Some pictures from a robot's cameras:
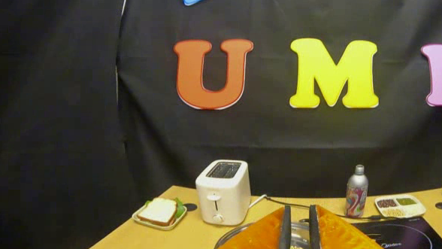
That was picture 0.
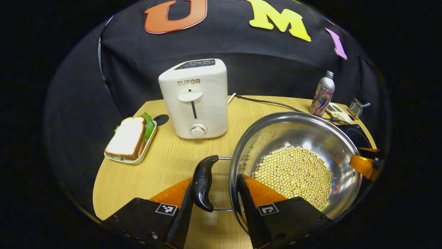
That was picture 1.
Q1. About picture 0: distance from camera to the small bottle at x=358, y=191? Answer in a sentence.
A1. The small bottle at x=358, y=191 is at a depth of 556 millimetres.

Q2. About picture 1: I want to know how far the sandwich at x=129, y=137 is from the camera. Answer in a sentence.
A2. From the lens, the sandwich at x=129, y=137 is about 195 millimetres away.

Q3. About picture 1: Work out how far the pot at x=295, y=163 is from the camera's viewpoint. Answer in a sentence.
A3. The estimated depth of the pot at x=295, y=163 from the camera is 181 millimetres.

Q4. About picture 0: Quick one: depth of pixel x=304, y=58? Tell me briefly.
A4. In camera coordinates, pixel x=304, y=58 has a depth of 816 millimetres.

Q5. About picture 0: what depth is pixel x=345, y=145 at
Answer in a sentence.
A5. The distance from the camera to pixel x=345, y=145 comes out to 820 millimetres.

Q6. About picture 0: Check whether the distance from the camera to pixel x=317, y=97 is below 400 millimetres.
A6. No

